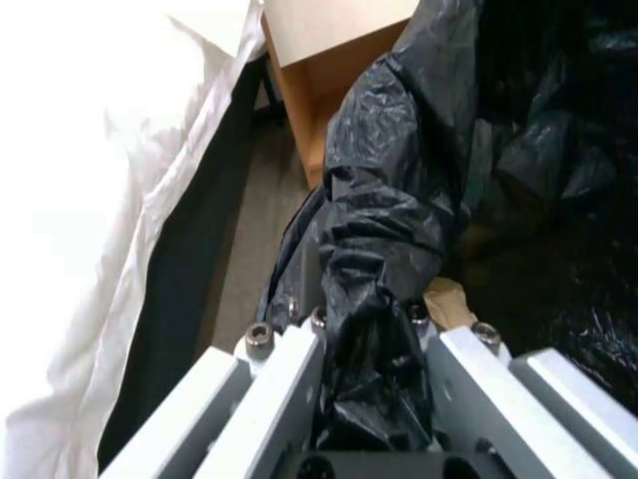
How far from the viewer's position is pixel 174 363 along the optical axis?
42.1 centimetres

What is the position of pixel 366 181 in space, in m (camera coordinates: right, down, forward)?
(0.019, -0.018, 0.132)

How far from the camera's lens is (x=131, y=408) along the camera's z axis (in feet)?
1.128

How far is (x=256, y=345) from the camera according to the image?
0.301ft

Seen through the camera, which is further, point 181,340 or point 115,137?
point 181,340

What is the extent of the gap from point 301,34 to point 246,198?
1.389ft

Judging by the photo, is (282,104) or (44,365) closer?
(44,365)

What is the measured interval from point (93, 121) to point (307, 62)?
0.793 m

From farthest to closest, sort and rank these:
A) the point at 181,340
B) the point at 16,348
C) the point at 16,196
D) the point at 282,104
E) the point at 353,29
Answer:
the point at 282,104 > the point at 353,29 > the point at 181,340 > the point at 16,196 > the point at 16,348

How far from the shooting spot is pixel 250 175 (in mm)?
1064

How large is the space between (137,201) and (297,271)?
315mm

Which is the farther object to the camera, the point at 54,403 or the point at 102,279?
the point at 102,279

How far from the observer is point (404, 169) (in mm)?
135

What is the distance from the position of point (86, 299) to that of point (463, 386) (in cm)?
29.7

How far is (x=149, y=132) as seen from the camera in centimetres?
40.1

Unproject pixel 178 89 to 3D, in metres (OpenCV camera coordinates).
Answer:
(-0.194, -0.155, 0.449)

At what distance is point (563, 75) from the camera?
0.171m

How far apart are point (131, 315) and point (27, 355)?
102 millimetres

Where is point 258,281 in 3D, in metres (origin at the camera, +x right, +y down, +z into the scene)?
(-0.146, 0.076, 0.794)

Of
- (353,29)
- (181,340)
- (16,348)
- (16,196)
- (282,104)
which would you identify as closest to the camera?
(16,348)

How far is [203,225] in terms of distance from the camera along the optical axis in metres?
0.530

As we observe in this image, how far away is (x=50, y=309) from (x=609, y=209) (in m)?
0.376

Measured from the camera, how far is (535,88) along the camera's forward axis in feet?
0.590
